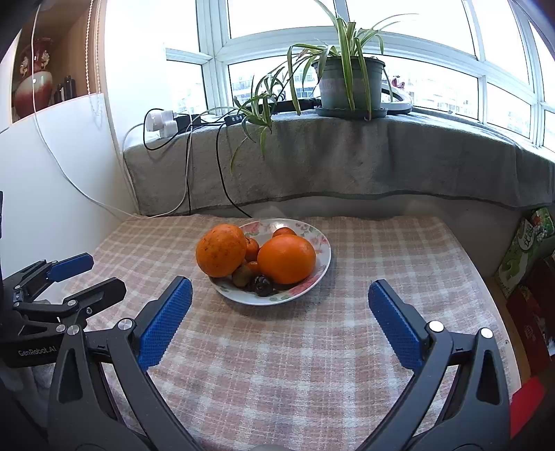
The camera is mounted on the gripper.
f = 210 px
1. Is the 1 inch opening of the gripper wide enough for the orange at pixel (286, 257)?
No
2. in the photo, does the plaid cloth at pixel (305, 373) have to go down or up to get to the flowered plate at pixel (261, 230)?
Up
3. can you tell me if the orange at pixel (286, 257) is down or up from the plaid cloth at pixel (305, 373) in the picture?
Up
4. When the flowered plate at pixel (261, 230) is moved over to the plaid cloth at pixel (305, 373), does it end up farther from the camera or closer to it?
Closer
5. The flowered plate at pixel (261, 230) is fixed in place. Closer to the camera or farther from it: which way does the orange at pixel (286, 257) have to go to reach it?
Farther
